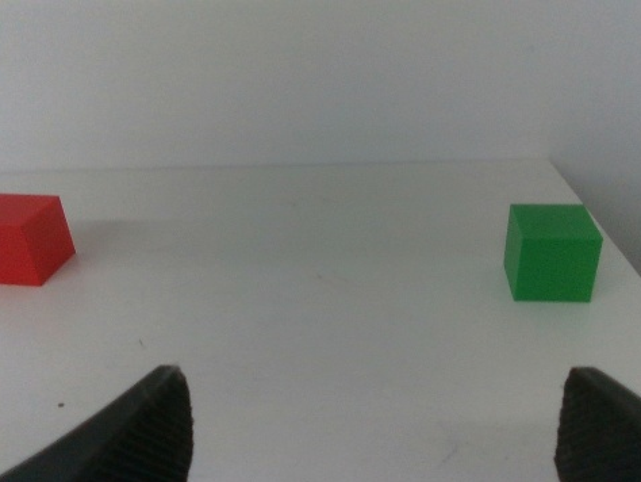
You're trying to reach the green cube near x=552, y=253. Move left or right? Right.
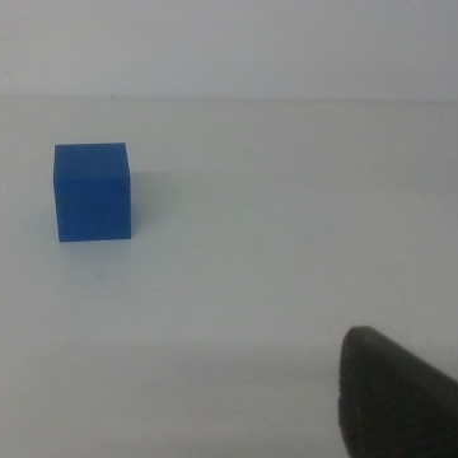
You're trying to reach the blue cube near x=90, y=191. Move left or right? Left.
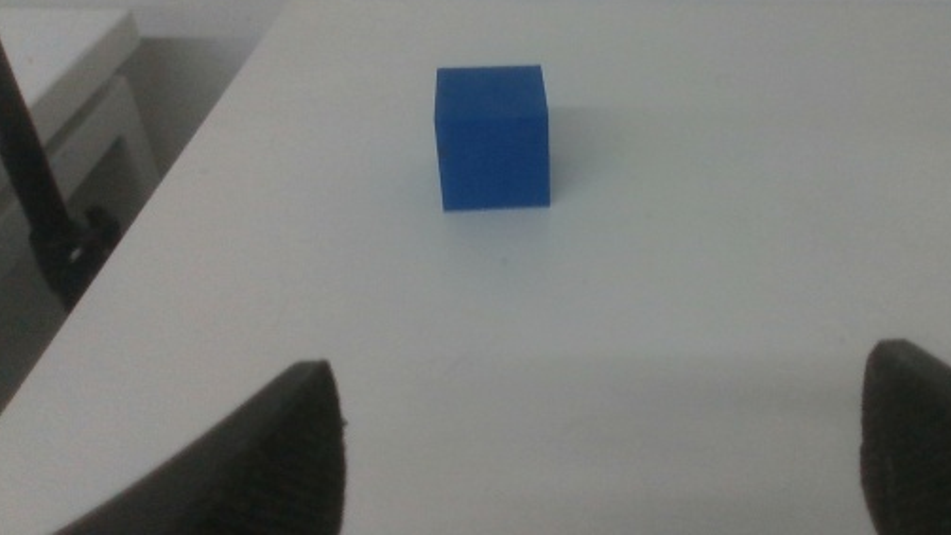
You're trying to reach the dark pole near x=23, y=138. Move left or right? Left.
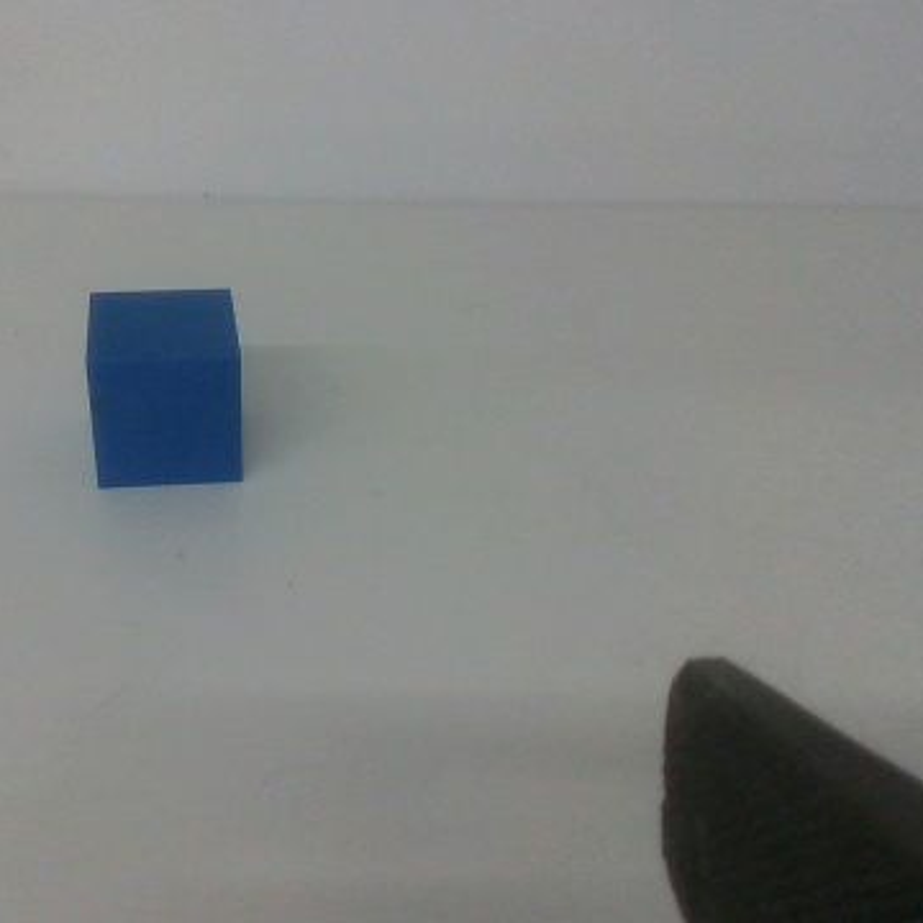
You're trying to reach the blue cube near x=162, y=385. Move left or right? Left.
